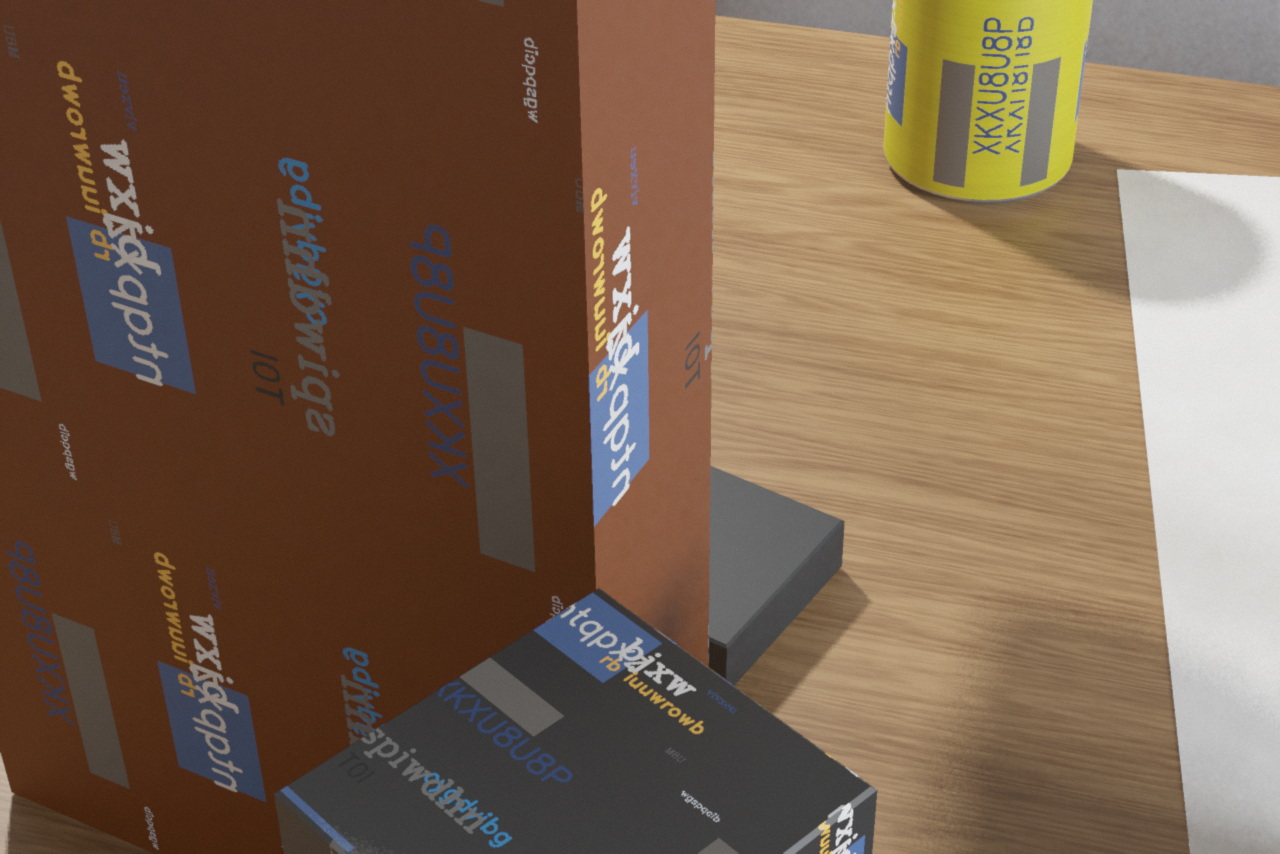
Q1. How far away from the viewer does the point at (825, 311) sit? No need to be exact. Say it as you would aloud.
A1. Seven hundred ninety-three millimetres

Q2. Estimate the distance from the camera to the point at (841, 5). No need to be exact. Say it as you would aloud.
A2. One thousand one hundred sixty-seven millimetres

Q3. which is nearer, the point at (106, 823) or the point at (206, 517)
A3. The point at (206, 517)

Q4. distance between the point at (321, 597) and the point at (206, 517)? No need to be exact. Say it as you would aloud.
A4. Thirty-two millimetres

Q5. Is it more than 200 millimetres from the camera to the point at (321, 597)? Yes or no?
A5. Yes

Q6. The point at (234, 542) — depth? No need to be exact. Say it as you would aloud.
A6. Four hundred ninety-eight millimetres

Q7. I want to know how far the point at (106, 823) is from the point at (234, 542). No need to be exact. Say it as you would aloud.
A7. One hundred forty millimetres

Q8. For this image, determine the depth of the point at (5, 268). No need to be exact. Say it as you would aloud.
A8. Four hundred eighty-one millimetres

